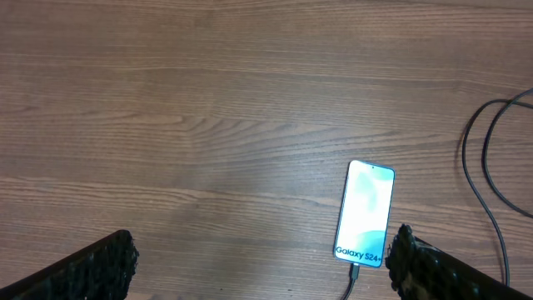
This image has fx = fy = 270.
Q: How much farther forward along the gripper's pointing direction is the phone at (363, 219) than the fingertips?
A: roughly 27 centimeters
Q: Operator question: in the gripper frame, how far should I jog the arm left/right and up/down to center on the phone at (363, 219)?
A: 15 centimeters right / 22 centimeters down
